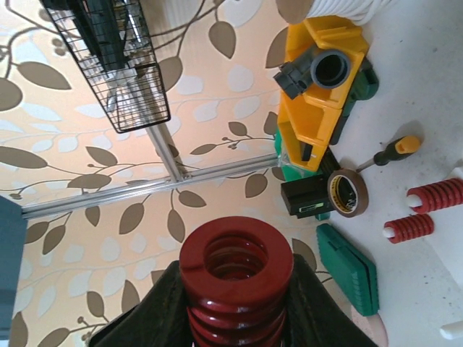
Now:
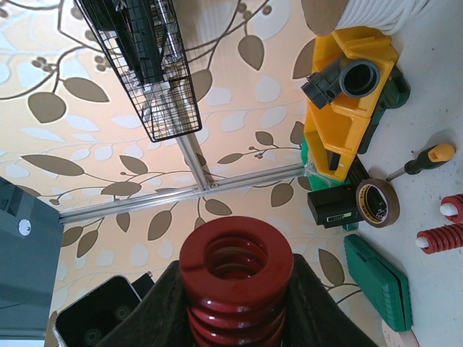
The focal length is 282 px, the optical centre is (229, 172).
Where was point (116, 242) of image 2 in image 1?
[86, 237]
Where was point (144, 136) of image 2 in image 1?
[111, 126]
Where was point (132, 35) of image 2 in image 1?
[90, 16]
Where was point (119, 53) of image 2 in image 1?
[77, 35]
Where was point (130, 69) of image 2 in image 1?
[91, 54]
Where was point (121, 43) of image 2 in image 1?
[79, 25]
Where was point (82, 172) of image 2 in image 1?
[45, 164]
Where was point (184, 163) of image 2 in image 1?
[156, 154]
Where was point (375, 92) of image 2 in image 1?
[346, 83]
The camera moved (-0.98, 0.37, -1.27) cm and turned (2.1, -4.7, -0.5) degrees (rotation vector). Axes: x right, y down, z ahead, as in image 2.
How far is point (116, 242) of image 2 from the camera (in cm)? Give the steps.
Match in image 1: (86, 237)
Lens distortion: small
With the camera's turn undone = (86, 237) rotated by (-2.1, 4.7, 0.5) degrees = (112, 244)
Shift in x = 112 - 116 = -4 px, too small to triangulate
Depth ≈ 91.0 cm
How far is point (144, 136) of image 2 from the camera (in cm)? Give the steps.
Match in image 1: (111, 126)
Lens distortion: small
With the camera's turn undone = (111, 126) rotated by (-2.1, 4.7, 0.5) degrees = (138, 137)
Shift in x = 138 - 144 = -6 px, too small to triangulate
Depth ≈ 71.3 cm
